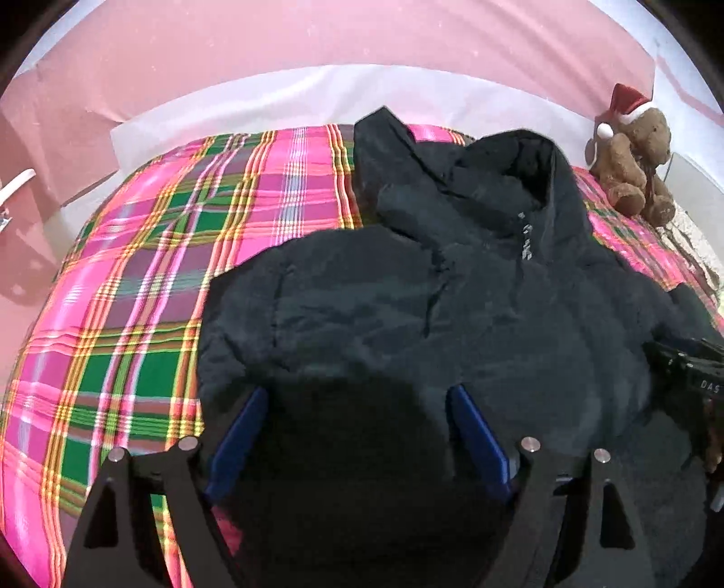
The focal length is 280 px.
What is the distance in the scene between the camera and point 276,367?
0.385ft

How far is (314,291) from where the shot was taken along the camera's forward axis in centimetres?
12.9

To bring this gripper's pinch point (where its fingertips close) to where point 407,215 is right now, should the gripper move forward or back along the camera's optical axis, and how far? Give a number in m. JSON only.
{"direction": "forward", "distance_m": 0.085}

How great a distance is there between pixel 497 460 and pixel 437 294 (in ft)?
0.285

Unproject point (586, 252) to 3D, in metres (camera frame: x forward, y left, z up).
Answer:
(0.211, -0.235, 0.059)

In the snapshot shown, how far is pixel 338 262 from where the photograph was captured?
0.138 metres

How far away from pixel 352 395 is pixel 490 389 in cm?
6.6

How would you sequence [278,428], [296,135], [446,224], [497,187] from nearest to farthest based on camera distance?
[278,428] → [446,224] → [497,187] → [296,135]

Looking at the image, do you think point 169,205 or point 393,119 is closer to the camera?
point 393,119

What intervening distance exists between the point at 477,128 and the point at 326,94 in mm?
379

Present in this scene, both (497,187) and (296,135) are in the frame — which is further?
(296,135)

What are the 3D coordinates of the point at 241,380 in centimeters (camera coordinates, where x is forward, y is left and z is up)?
(11.4, 5.2, -3.1)

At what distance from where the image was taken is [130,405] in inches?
5.49

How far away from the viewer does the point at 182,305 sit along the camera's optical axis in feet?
0.666

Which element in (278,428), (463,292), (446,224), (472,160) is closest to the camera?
(278,428)

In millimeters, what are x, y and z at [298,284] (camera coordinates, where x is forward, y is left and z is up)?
(131, 28, 12)

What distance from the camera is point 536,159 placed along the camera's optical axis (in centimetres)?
26.5

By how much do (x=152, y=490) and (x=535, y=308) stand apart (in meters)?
0.191

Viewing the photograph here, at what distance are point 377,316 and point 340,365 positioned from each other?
2.8cm

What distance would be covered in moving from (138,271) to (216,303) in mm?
183

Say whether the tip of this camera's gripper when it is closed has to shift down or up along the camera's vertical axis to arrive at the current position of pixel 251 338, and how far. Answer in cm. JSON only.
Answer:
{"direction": "up", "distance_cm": 2.2}

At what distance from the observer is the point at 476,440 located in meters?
0.081

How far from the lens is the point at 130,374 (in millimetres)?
154

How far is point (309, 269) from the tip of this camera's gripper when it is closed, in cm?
6.0

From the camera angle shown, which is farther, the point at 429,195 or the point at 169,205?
the point at 169,205

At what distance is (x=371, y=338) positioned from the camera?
0.124 m

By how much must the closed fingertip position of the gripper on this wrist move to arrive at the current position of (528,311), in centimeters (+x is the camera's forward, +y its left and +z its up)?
(0.4, -9.5, 3.4)
